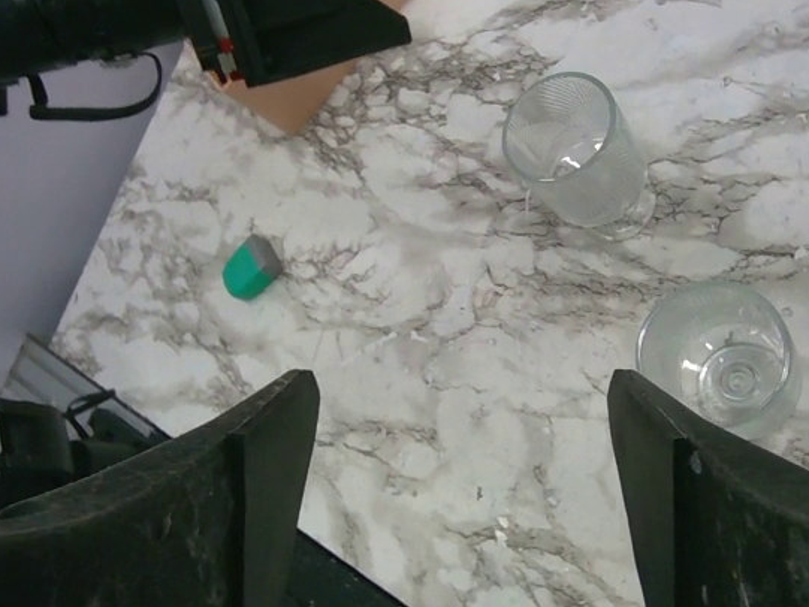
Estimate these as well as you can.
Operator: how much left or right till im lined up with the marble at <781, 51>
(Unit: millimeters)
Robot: Close to 200 mm right.
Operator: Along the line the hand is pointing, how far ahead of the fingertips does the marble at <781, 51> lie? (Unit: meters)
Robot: 0.320 m ahead.
